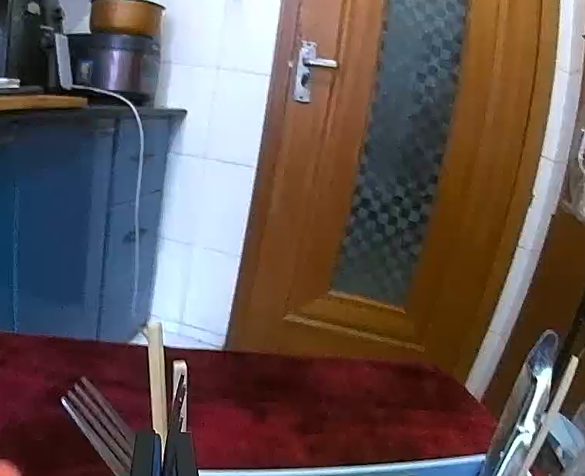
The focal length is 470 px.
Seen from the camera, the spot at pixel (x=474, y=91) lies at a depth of 1.33 meters.
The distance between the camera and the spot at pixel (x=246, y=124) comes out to 1.47 meters.
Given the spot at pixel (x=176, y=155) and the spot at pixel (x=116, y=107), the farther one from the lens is the spot at pixel (x=176, y=155).
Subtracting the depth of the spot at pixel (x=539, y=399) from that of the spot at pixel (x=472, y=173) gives 1.18 meters.
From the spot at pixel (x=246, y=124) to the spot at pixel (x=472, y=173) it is 0.71 meters.
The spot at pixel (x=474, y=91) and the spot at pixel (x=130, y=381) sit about 1.32 meters from each other.
